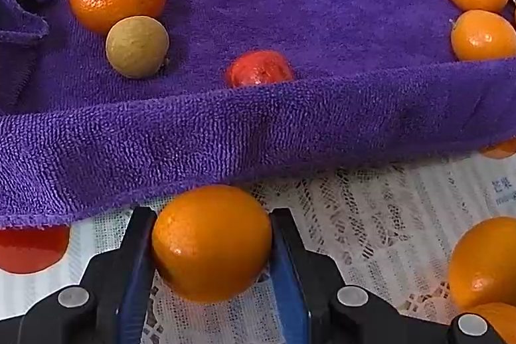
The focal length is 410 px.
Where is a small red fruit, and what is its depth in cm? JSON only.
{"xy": [259, 68], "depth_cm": 13.7}
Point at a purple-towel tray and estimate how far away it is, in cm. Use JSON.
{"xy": [112, 140], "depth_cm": 10.8}
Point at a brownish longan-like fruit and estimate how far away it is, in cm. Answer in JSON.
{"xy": [137, 47], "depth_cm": 14.8}
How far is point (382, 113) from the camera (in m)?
0.12
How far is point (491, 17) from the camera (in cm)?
15.8
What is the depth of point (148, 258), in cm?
9.6
